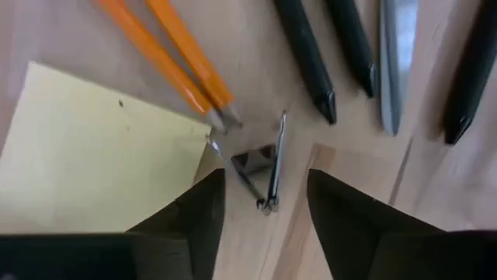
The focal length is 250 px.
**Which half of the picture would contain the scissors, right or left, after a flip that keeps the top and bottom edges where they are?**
Left.

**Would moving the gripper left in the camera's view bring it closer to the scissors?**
No.

